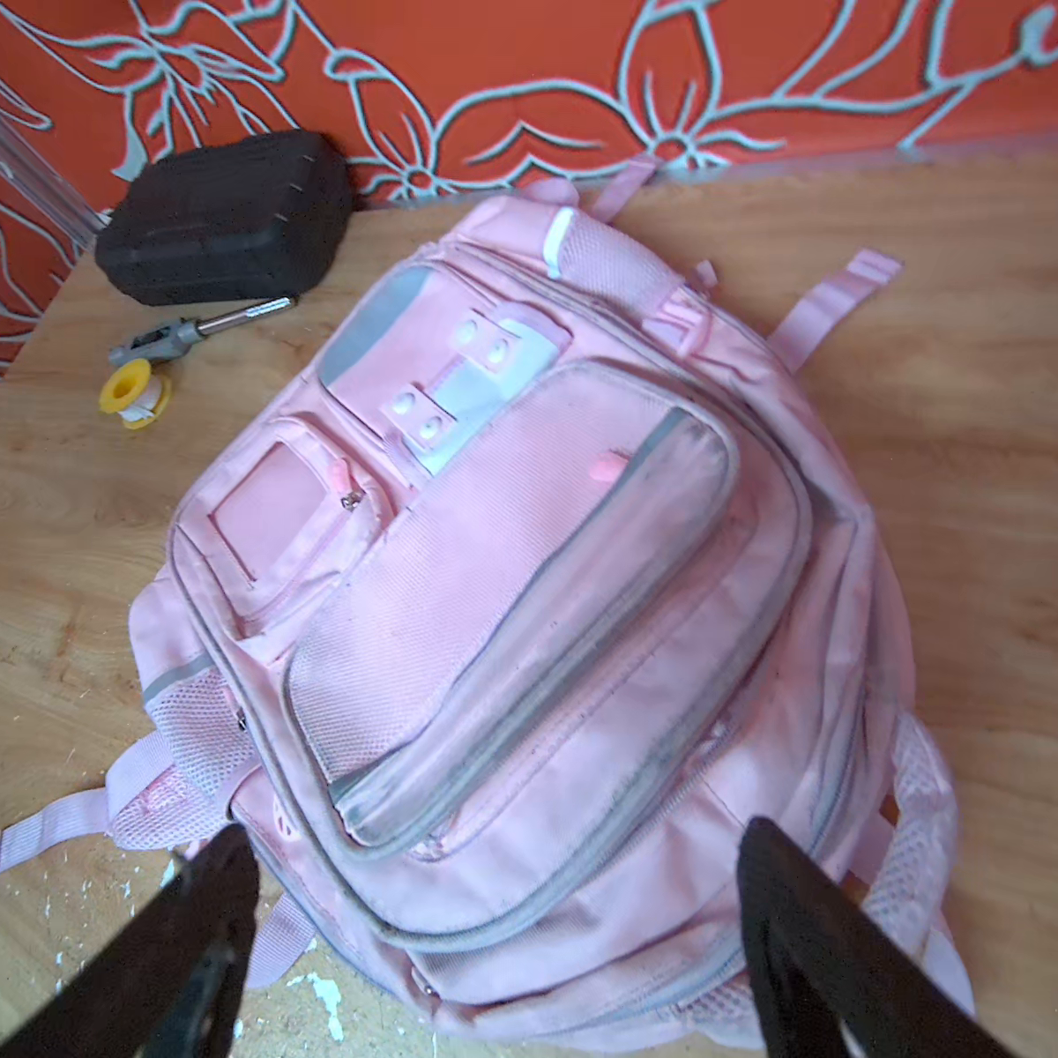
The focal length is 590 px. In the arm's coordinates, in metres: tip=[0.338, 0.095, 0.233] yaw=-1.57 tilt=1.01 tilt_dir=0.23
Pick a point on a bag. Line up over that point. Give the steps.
Bag: at (518, 622)
Where the gripper would land: (620, 851)
Offset right in the picture ≈ -0.029 m
Offset up in the picture ≈ 0.073 m
Picture right, in the arm's axes = (cos(yaw), sin(yaw)) = (cos(-1.57), sin(-1.57)) = (0.001, -1.000)
Picture up, in the arm's axes = (-sin(yaw), cos(yaw)) = (1.000, 0.001)
Move = offset right * picture right + offset up * picture up = -0.029 * (0.001, -1.000) + 0.073 * (1.000, 0.001) = (0.073, 0.029) m
Goal = tip + move = (0.338, 0.095) + (0.073, 0.029) = (0.411, 0.124) m
Length of the move = sqrt(0.073^2 + 0.029^2) = 0.079 m
Lined up to begin with (within 0.02 m)? 0.079 >= 0.02, so no
